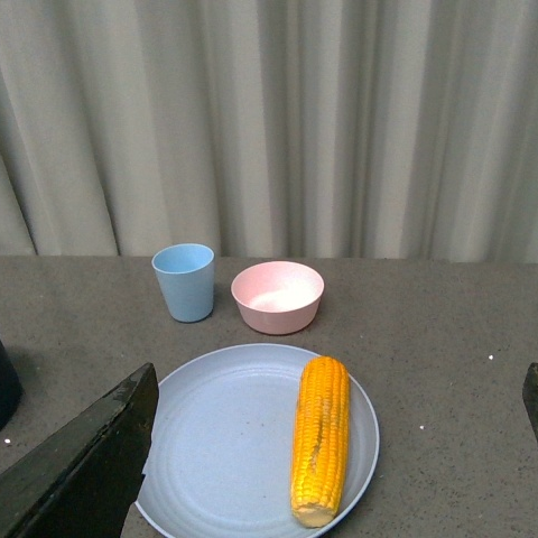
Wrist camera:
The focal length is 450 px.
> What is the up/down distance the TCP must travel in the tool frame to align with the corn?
23.3cm down
